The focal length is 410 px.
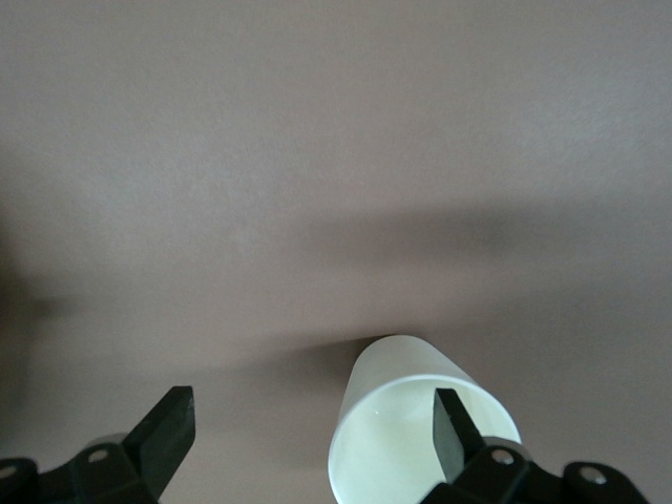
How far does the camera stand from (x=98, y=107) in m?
0.228

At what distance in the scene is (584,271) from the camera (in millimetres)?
236

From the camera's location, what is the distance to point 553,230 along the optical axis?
234mm

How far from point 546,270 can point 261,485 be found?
21.9 cm

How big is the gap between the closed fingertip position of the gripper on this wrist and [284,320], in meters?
0.084

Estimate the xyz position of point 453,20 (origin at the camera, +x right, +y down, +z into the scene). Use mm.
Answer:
(62, -129, 220)

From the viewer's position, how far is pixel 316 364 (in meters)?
0.245

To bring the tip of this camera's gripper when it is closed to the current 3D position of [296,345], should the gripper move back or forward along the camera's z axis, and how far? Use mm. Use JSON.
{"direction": "forward", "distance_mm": 80}

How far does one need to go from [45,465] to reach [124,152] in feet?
0.665

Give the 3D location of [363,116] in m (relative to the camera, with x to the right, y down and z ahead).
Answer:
(0.014, -0.079, 0.227)

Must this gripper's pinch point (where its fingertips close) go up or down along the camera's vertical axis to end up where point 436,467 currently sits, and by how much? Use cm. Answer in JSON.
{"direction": "down", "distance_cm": 4.7}

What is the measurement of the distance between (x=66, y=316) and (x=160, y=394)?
73 millimetres

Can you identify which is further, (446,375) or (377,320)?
(377,320)

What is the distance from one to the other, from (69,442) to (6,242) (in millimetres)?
129

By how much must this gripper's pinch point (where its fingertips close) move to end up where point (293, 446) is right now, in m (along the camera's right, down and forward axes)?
(-0.018, 0.056, 0.087)

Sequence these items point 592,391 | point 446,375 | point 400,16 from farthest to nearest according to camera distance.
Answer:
point 592,391 > point 400,16 > point 446,375

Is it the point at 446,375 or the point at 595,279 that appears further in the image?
the point at 595,279

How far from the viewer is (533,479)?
0.333 feet

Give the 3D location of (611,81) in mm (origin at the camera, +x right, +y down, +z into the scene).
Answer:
(151, -97, 224)

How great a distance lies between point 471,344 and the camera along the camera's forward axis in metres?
0.243

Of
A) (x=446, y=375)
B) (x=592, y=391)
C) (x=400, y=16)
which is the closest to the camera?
(x=446, y=375)

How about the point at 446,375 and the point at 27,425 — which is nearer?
the point at 446,375

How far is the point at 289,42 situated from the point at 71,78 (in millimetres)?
124

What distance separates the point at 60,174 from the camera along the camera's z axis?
0.233m

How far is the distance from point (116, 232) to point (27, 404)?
0.124 metres

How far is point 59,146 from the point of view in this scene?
0.757ft

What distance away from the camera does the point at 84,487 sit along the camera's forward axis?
0.311ft
